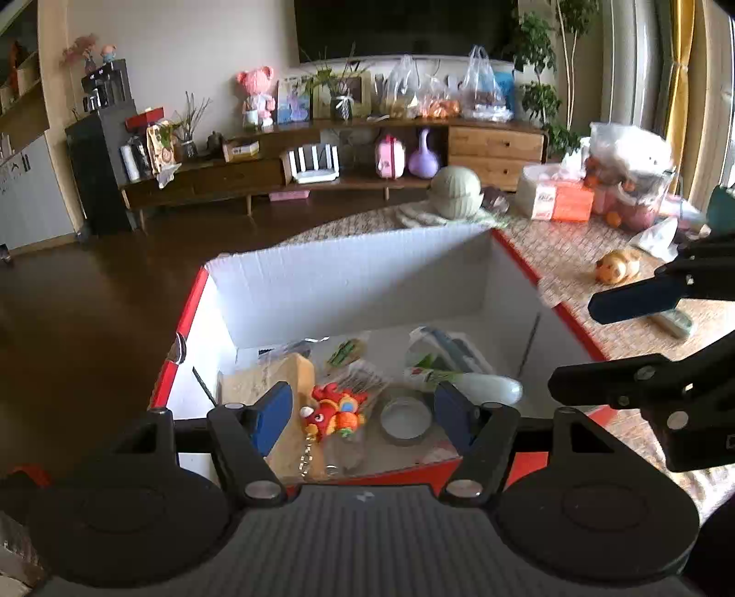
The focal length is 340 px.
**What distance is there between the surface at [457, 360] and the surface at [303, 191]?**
188 cm or so.

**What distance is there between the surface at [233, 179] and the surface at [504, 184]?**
143 cm or so.

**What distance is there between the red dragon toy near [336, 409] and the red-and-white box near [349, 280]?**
14 cm or so.

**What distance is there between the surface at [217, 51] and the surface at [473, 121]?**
154 cm or so.

